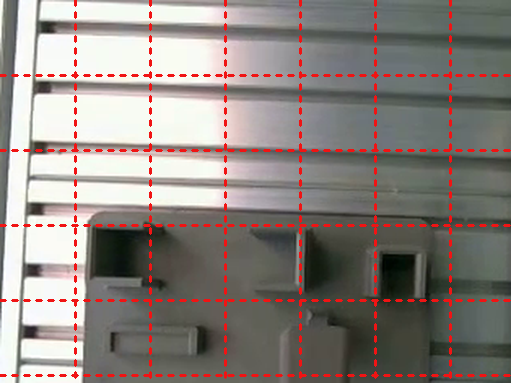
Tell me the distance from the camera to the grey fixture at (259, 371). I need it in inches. 15.7
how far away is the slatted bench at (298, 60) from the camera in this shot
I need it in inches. 17.0
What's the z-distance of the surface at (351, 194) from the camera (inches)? 16.4
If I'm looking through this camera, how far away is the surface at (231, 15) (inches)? 17.4
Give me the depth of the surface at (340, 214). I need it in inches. 16.3
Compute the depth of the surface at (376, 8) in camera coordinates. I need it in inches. 17.0
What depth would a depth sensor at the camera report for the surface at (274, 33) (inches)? 17.2
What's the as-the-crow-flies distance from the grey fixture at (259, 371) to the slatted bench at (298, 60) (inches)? 7.9
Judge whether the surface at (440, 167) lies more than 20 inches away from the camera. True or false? false
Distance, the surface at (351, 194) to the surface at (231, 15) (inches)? 5.6
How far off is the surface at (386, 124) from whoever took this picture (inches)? 16.5
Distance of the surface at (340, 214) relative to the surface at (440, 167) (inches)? 2.8
